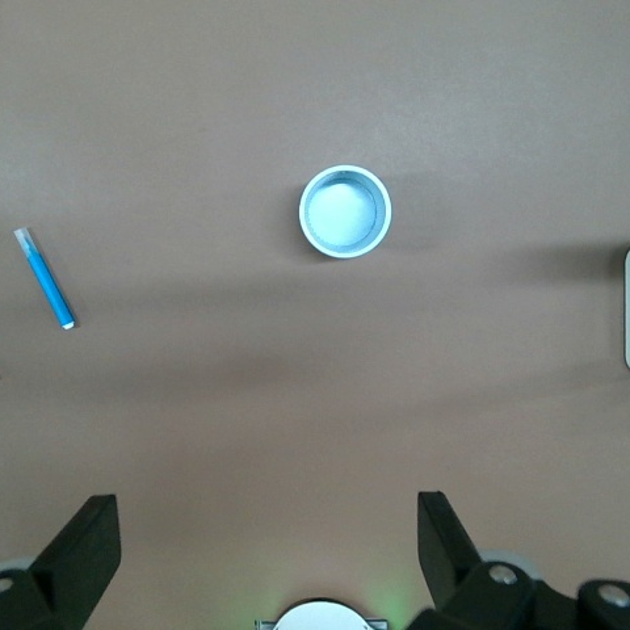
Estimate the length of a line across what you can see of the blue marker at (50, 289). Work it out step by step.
Physical span ≈ 13.3 cm
Edge pixels: (19, 228), (70, 327)
Span in pixels = √((70 - 19)² + (327 - 228)²) = 111 px
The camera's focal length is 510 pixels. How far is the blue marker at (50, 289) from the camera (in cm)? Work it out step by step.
Depth = focal length × physical span / span in pixels = 510 × 13.3 / 111 = 61.1 cm
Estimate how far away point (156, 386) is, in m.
0.651
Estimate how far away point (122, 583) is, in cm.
72.1
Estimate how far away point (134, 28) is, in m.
0.556
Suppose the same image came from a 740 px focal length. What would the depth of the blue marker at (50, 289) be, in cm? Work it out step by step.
Depth = focal length × physical span / span in pixels = 740 × 13.3 / 111 = 88.7 cm
